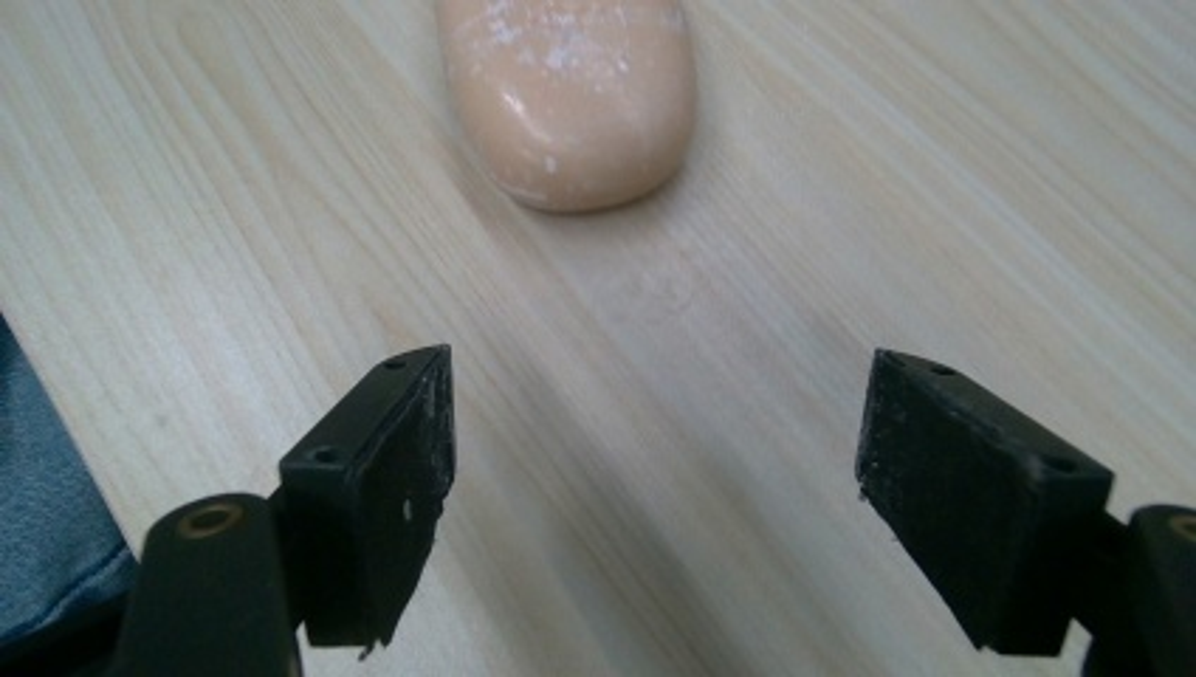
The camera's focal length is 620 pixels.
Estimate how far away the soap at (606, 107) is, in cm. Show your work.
Real size ≈ 5.3 cm
Edges: (458, 107), (695, 107)
Size in pixels = 695 - 458 = 237 px
Depth = focal length * real size / size in pixels = 620 * 5.3 / 237 = 13.9 cm
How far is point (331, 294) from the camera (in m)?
0.144
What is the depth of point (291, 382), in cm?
13.9
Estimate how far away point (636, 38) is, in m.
0.134
